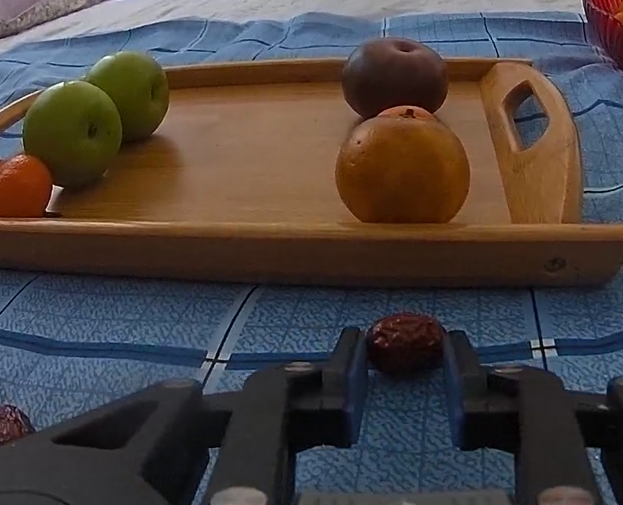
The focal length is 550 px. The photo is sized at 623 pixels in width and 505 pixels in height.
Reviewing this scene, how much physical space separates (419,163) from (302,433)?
127mm

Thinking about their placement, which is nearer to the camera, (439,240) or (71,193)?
(439,240)

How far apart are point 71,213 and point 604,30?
41.6 centimetres

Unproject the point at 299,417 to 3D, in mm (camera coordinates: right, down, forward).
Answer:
(-3, 28, 92)

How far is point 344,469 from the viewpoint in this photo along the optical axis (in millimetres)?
142

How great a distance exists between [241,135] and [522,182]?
0.172 metres

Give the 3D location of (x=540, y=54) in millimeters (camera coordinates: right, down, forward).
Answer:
(195, -171, 435)

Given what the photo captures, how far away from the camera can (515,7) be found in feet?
2.290

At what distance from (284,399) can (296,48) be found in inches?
18.93

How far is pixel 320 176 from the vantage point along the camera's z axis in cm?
27.7

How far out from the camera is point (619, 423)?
0.076 meters

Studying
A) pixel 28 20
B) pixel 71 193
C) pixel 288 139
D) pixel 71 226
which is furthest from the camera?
pixel 28 20

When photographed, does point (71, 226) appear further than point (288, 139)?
No

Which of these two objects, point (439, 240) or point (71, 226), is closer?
point (439, 240)

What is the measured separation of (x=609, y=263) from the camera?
7.16 inches

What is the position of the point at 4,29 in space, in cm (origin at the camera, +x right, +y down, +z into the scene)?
(-71.7, -47.3, 106.2)

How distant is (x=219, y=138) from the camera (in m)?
0.333

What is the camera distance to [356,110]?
32.7 cm

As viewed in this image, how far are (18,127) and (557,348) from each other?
0.386 meters

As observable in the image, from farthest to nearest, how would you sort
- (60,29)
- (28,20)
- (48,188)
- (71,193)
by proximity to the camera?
(28,20)
(60,29)
(71,193)
(48,188)

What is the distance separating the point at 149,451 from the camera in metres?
0.070

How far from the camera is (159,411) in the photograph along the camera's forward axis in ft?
0.268

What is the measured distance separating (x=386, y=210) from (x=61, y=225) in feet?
0.447
